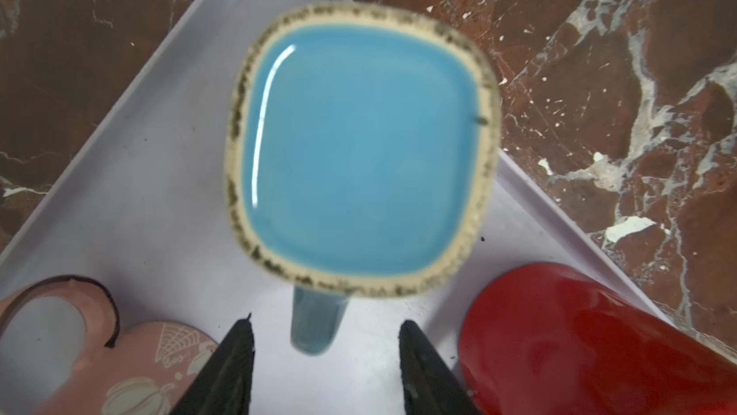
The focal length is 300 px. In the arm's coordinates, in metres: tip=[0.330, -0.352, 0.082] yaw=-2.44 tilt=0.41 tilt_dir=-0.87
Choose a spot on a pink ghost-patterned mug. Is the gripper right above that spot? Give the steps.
Pink ghost-patterned mug: at (135, 370)
Where the gripper would land: (327, 260)
Gap right in the picture ≈ -0.084 m
Gap up in the picture ≈ -0.033 m
Picture right, in the arm's axes = (cos(yaw), sin(yaw)) = (cos(-2.44), sin(-2.44)) = (-0.764, -0.645)
Picture up, in the arm's axes = (-sin(yaw), cos(yaw)) = (0.645, -0.764)
Move = gap right · picture right + gap up · picture up = -0.084 · (-0.764, -0.645) + (-0.033) · (0.645, -0.764) = (0.043, 0.079) m
Target = tip + move = (0.330, -0.352) + (0.043, 0.079) = (0.373, -0.273) m
Distance to move = √(0.043² + 0.079²) = 0.090 m
Lined up (within 0.02 m)? 0.090 ≥ 0.02, so no
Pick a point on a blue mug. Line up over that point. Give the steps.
Blue mug: at (366, 120)
Where the gripper would land: (327, 260)
Gap right in the picture ≈ 0.007 m
Gap up in the picture ≈ 0.061 m
Picture right, in the arm's axes = (cos(yaw), sin(yaw)) = (cos(-2.44), sin(-2.44)) = (-0.764, -0.645)
Picture up, in the arm's axes = (-sin(yaw), cos(yaw)) = (0.645, -0.764)
Move = gap right · picture right + gap up · picture up = 0.007 · (-0.764, -0.645) + 0.061 · (0.645, -0.764) = (0.034, -0.051) m
Target = tip + move = (0.330, -0.352) + (0.034, -0.051) = (0.364, -0.403) m
Distance to move = √(0.034² + (-0.051)²) = 0.061 m
Lined up before the move (within 0.02 m)? 0.061 ≥ 0.02, so no
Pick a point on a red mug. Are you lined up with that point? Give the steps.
Red mug: at (573, 364)
Where the gripper would land: (327, 260)
Gap right in the picture ≈ 0.090 m
Gap up in the picture ≈ -0.017 m
Picture right, in the arm's axes = (cos(yaw), sin(yaw)) = (cos(-2.44), sin(-2.44)) = (-0.764, -0.645)
Picture up, in the arm's axes = (-sin(yaw), cos(yaw)) = (0.645, -0.764)
Move = gap right · picture right + gap up · picture up = 0.090 · (-0.764, -0.645) + (-0.017) · (0.645, -0.764) = (-0.080, -0.045) m
Target = tip + move = (0.330, -0.352) + (-0.080, -0.045) = (0.250, -0.397) m
Distance to move = √((-0.080)² + (-0.045)²) = 0.092 m
Lined up (within 0.02 m)? 0.092 ≥ 0.02, so no
